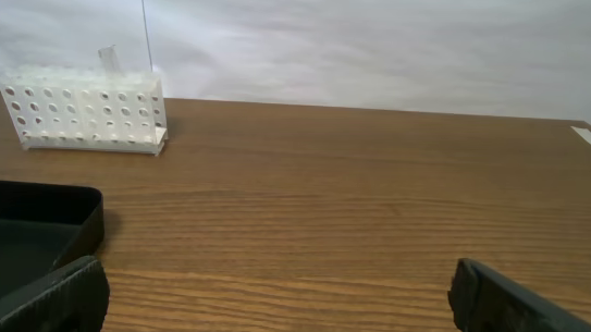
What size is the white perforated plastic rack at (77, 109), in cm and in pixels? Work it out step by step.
Actual size ~ 18.7 cm
Opposite edges: (8, 106), (164, 113)
Apparent size = sqrt((164 - 8)**2 + (113 - 106)**2) = 156 px
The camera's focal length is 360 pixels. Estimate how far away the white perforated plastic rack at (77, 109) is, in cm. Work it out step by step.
Distance = focal length * actual size / apparent size = 360 * 18.7 / 156 = 43.2 cm
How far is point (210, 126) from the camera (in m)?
0.540
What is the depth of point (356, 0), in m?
0.531
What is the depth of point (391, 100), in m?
0.617
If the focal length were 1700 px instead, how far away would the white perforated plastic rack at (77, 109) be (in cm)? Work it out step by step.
Distance = focal length * actual size / apparent size = 1700 * 18.7 / 156 = 203.8 cm
